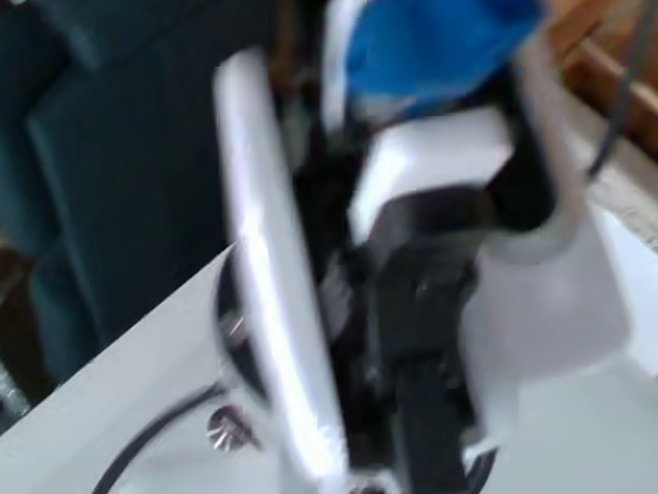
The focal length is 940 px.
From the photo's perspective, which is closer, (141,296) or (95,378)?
(95,378)

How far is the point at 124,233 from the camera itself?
2205 mm

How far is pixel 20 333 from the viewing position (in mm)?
3213

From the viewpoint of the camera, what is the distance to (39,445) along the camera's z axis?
1104mm

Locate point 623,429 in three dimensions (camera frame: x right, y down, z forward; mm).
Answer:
(347, 216, 1146)

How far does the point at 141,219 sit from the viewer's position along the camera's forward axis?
7.335 ft

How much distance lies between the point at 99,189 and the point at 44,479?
1.025m

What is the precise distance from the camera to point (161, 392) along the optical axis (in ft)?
3.748

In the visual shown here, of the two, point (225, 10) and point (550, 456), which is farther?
point (225, 10)

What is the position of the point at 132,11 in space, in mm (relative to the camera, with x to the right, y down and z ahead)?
(-370, -443, 1759)

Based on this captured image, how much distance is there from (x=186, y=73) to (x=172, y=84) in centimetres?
4.3

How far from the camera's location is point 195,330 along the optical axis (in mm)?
1184

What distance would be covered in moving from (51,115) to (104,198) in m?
0.336

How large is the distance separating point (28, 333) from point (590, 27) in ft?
7.815

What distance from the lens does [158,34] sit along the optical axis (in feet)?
6.152

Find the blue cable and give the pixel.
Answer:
(452, 16)

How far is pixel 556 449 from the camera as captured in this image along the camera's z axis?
1131 mm

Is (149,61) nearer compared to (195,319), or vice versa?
(195,319)
